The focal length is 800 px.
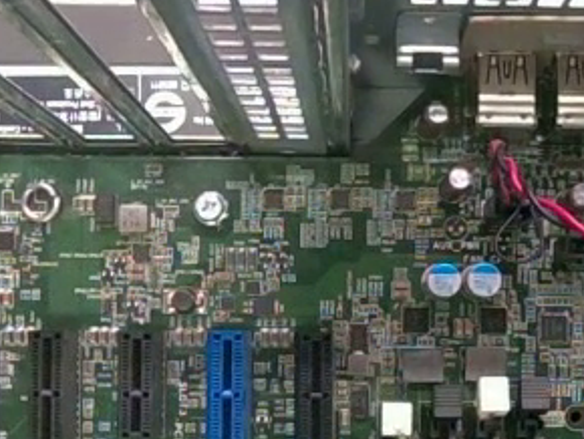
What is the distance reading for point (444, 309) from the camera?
0.192 m

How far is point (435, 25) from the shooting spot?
170mm

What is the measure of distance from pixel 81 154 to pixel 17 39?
0.071 meters

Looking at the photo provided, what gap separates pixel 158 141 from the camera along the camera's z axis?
0.196 m

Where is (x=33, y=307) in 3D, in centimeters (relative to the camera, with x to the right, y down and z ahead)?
(-6.3, 2.2, 20.0)

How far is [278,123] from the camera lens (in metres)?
0.175

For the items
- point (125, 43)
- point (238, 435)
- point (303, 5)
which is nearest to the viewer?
point (303, 5)

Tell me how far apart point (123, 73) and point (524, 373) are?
0.373 feet

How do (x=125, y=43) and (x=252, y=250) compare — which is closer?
(x=125, y=43)

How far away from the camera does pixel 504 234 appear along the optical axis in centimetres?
19.4

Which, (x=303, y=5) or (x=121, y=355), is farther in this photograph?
(x=121, y=355)

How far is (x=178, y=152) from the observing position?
202mm

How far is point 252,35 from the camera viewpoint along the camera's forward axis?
0.416 feet

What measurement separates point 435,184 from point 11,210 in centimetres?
10.5

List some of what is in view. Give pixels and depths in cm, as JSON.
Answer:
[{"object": "motherboard", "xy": [339, 361], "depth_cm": 19.2}]

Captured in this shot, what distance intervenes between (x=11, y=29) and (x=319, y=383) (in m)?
0.101

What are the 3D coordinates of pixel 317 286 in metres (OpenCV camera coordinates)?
(0.006, 0.017, 0.196)

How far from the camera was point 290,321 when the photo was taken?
0.639 ft
